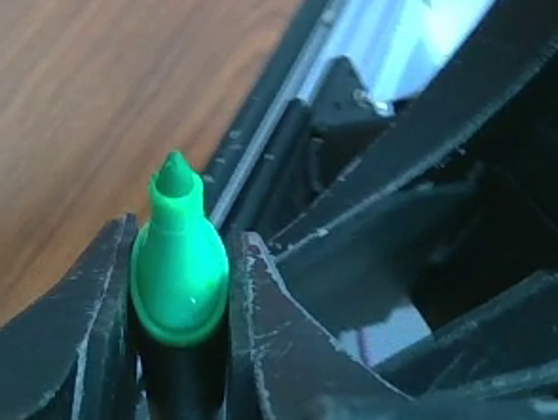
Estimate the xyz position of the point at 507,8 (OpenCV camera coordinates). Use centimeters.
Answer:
(4.9, -4.4, 15.9)

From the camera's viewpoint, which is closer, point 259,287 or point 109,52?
point 259,287

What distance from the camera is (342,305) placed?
17.9 centimetres

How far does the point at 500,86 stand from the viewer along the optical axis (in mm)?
157

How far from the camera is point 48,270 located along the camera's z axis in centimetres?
31.8

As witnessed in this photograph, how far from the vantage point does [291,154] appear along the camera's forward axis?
476 mm

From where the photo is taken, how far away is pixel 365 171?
16.3cm

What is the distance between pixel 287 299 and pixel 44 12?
0.268 metres

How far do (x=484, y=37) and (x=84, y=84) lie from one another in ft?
0.755

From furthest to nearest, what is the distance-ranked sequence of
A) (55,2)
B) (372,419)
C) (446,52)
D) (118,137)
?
1. (446,52)
2. (118,137)
3. (55,2)
4. (372,419)

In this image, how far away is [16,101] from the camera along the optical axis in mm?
310

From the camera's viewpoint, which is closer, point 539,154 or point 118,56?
point 539,154

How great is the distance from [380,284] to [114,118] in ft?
0.709

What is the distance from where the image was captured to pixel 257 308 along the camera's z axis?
10.0 cm

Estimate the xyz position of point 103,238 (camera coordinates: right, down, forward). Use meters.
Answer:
(-0.031, 0.005, 0.132)

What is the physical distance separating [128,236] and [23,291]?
0.193m

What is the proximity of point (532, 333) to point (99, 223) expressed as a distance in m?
0.247

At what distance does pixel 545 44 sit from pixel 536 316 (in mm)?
56

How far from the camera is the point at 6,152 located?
0.304 meters

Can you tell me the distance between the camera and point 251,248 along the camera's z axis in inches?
5.10

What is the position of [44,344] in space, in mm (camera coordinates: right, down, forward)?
(-27, 16, 87)

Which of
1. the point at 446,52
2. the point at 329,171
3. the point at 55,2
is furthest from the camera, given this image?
the point at 446,52

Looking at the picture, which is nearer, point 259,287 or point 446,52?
point 259,287
